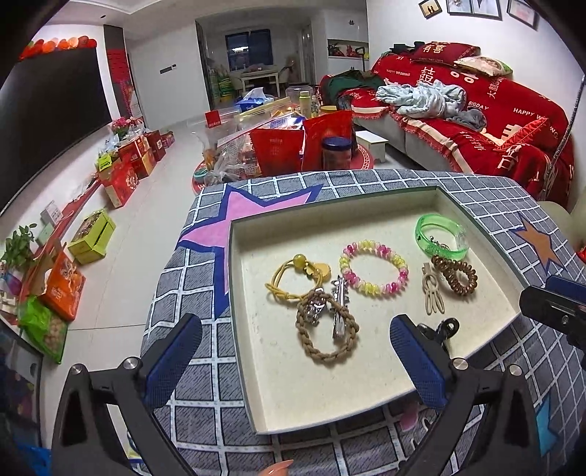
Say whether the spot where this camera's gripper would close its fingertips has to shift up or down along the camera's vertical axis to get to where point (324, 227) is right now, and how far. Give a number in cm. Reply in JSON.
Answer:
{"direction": "up", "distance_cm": 6.2}

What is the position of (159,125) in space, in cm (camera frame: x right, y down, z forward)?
(-265.9, -244.5, 333.2)

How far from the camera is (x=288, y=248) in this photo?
25.3 cm

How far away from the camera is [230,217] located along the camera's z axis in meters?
0.308

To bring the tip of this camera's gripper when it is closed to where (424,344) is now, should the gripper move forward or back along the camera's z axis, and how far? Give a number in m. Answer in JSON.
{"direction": "back", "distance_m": 0.056}

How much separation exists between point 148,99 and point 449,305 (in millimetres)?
4952

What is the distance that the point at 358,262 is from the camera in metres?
0.229

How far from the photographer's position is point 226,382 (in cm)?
15.7

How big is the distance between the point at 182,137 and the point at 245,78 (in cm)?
269.6

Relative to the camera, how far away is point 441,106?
1.004 metres

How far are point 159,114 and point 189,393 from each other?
4816 millimetres

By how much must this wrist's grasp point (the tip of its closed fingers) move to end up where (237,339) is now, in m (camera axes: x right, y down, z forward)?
(-0.042, 0.030, 0.022)

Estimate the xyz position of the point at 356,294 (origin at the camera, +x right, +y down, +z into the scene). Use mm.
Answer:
(57, 40, 203)

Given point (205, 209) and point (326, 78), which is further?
point (326, 78)

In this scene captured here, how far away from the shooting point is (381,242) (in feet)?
0.809

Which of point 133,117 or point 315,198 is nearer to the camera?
point 315,198

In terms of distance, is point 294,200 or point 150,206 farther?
point 150,206

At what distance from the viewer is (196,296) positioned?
0.218 meters

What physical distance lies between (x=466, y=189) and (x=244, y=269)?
16.82 inches

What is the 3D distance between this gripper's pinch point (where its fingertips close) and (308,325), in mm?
65

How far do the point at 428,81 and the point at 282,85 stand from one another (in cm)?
426.3

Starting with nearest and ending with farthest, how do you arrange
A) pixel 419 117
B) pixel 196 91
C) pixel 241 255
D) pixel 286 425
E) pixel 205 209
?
pixel 286 425
pixel 241 255
pixel 205 209
pixel 419 117
pixel 196 91

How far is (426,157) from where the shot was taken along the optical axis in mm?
1164

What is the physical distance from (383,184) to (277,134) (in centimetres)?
38.4

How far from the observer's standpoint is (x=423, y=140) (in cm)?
109.9

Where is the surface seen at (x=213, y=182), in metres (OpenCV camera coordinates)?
(-0.270, -0.224, 0.685)

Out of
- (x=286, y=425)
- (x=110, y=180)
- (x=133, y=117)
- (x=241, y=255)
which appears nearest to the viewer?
(x=286, y=425)
